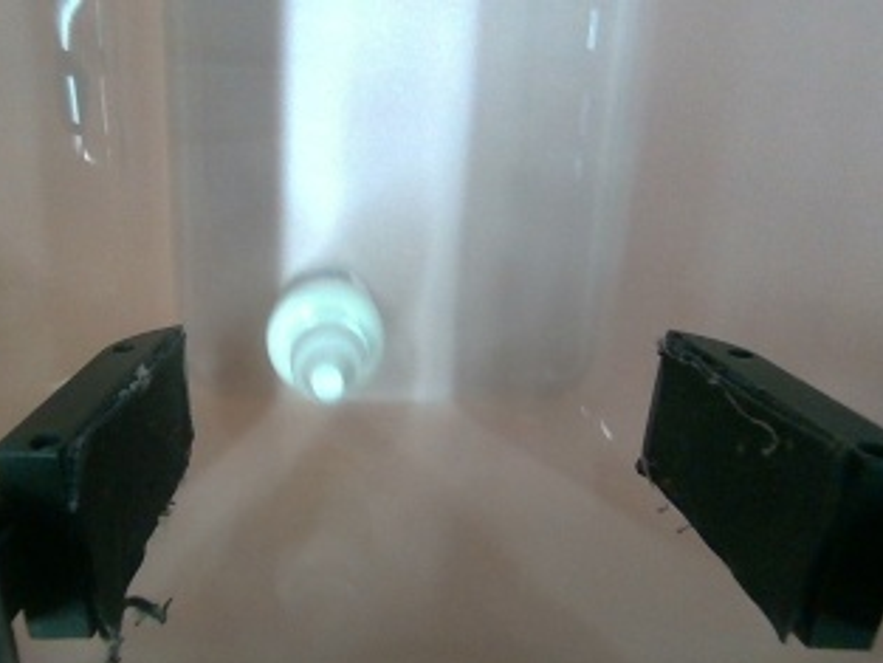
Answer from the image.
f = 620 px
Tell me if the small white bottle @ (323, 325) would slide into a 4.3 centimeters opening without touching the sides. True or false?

True.

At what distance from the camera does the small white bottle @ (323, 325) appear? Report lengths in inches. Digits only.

5.7

